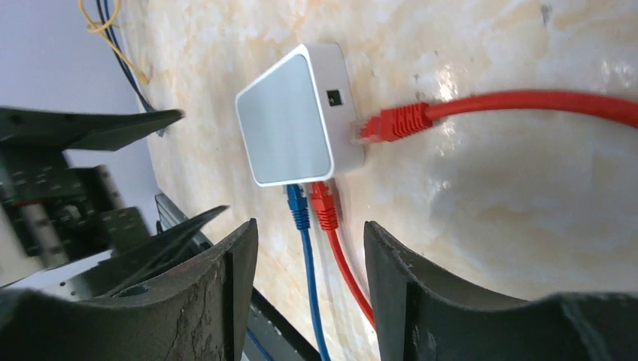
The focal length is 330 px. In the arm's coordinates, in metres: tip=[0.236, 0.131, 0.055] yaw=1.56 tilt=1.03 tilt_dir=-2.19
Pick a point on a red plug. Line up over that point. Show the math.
Red plug: pixel (404, 120)
Going straight down, the gripper lands at: (381, 203)
Offset right in the picture ≈ 0.016 m
Offset up in the picture ≈ 0.048 m
Picture right, in the arm's axes = (cos(yaw), sin(yaw)) = (cos(1.56), sin(1.56)) = (0.011, 1.000)
Picture up, in the arm's axes = (-sin(yaw), cos(yaw)) = (-1.000, 0.011)
Move = offset right × picture right + offset up × picture up = 0.016 × (0.011, 1.000) + 0.048 × (-1.000, 0.011) = (-0.048, 0.017) m
Target = tip + move = (0.236, 0.131) + (-0.048, 0.017) = (0.188, 0.148) m
Distance to move = √((-0.048)² + 0.017²) = 0.051 m
Lined up before the move (within 0.02 m)? 0.051 ≥ 0.02, so no
